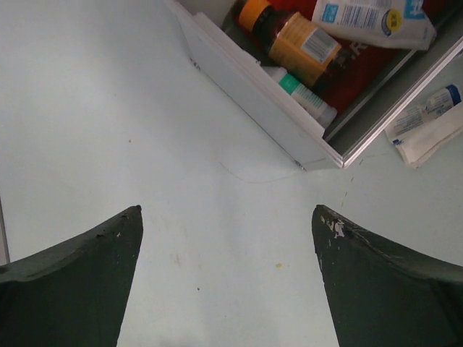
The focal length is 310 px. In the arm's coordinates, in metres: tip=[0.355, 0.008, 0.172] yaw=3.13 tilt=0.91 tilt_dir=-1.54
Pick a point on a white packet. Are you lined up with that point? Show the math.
White packet: pixel (383, 23)
Where the gripper would land if lowered vertically: (236, 199)
Gap right in the image ≈ 0.119 m
Gap up in the image ≈ 0.141 m
Image right, in the arm's axes = (cos(yaw), sin(yaw)) = (cos(3.13), sin(3.13)) = (-1.000, 0.012)
Image up, in the arm's axes = (-sin(yaw), cos(yaw)) = (-0.012, -1.000)
Move = gap right × image right + gap up × image up = 0.119 × (-1.000, 0.012) + 0.141 × (-0.012, -1.000) = (-0.121, -0.140) m
Target = tip + move = (0.355, 0.008) + (-0.121, -0.140) = (0.234, -0.132) m
Distance to move = √((-0.121)² + (-0.140)²) = 0.185 m
Lined up (within 0.02 m)? 0.185 ≥ 0.02, so no
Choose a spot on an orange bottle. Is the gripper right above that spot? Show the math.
Orange bottle: pixel (302, 48)
Where the gripper would land if lowered vertically: (236, 199)
Gap right in the image ≈ 0.058 m
Gap up in the image ≈ 0.127 m
Image right, in the arm's axes = (cos(yaw), sin(yaw)) = (cos(3.13), sin(3.13)) = (-1.000, 0.012)
Image up, in the arm's axes = (-sin(yaw), cos(yaw)) = (-0.012, -1.000)
Move = gap right × image right + gap up × image up = 0.058 × (-1.000, 0.012) + 0.127 × (-0.012, -1.000) = (-0.060, -0.126) m
Target = tip + move = (0.355, 0.008) + (-0.060, -0.126) = (0.295, -0.118) m
Distance to move = √((-0.060)² + (-0.126)²) = 0.140 m
Lined up (within 0.02 m)? 0.140 ≥ 0.02, so no
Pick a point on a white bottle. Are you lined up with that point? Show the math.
White bottle: pixel (322, 111)
Where the gripper would land if lowered vertically: (236, 199)
Gap right in the image ≈ 0.074 m
Gap up in the image ≈ 0.076 m
Image right, in the arm's axes = (cos(yaw), sin(yaw)) = (cos(3.13), sin(3.13)) = (-1.000, 0.012)
Image up, in the arm's axes = (-sin(yaw), cos(yaw)) = (-0.012, -1.000)
Move = gap right × image right + gap up × image up = 0.074 × (-1.000, 0.012) + 0.076 × (-0.012, -1.000) = (-0.075, -0.075) m
Target = tip + move = (0.355, 0.008) + (-0.075, -0.075) = (0.280, -0.067) m
Distance to move = √((-0.075)² + (-0.075)²) = 0.106 m
Lined up (within 0.02 m)? 0.106 ≥ 0.02, so no
